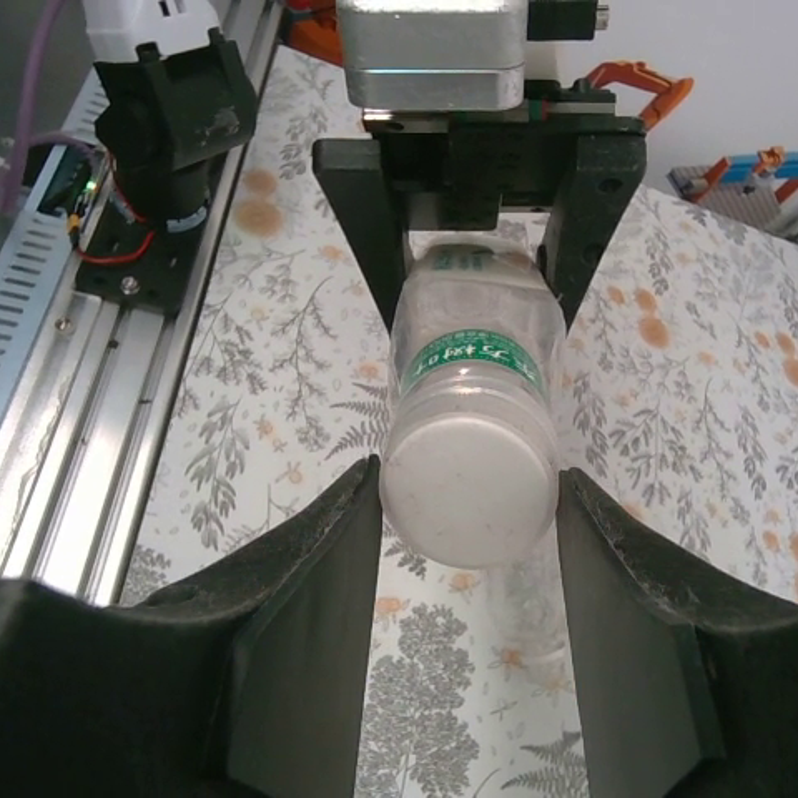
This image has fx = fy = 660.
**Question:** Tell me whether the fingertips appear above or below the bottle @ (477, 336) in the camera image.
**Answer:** below

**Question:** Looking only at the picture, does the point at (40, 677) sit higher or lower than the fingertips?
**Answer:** lower

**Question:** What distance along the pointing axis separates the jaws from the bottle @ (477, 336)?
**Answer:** 4.4 cm

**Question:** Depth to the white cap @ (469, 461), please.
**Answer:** 13.8 cm

